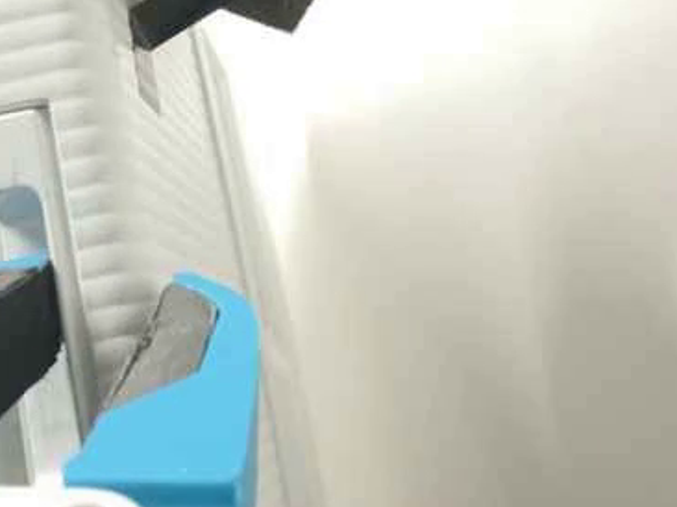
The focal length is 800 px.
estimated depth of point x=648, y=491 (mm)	311
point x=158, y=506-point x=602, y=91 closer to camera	point x=158, y=506
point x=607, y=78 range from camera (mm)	336
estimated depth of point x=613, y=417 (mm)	320
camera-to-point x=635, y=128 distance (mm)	328
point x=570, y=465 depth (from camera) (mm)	327
